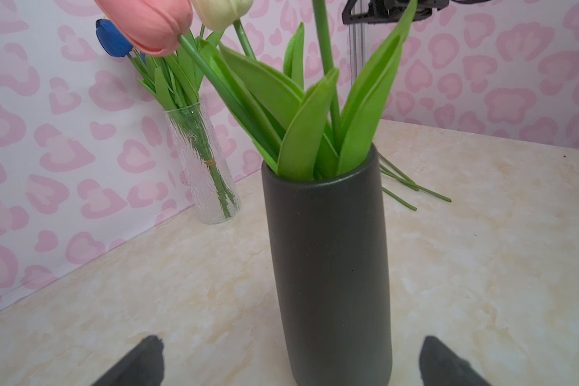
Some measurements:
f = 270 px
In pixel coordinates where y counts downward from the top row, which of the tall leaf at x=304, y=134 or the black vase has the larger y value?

the black vase

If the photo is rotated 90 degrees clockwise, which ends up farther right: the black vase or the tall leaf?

the tall leaf

